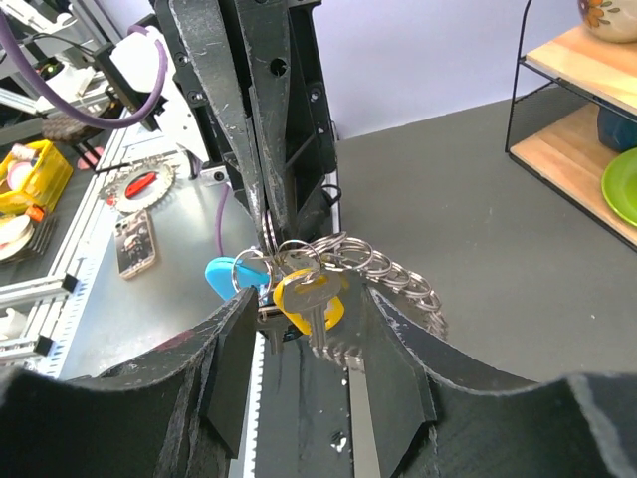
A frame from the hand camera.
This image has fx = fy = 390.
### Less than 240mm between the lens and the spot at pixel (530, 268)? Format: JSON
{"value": false}

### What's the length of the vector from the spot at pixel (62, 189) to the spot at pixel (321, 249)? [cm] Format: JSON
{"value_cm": 292.1}

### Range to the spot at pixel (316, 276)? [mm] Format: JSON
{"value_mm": 150}

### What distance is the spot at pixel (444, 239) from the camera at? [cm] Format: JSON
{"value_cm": 54.9}

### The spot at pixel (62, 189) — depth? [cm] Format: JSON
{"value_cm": 252.1}

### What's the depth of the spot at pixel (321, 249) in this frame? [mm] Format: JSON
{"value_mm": 152}

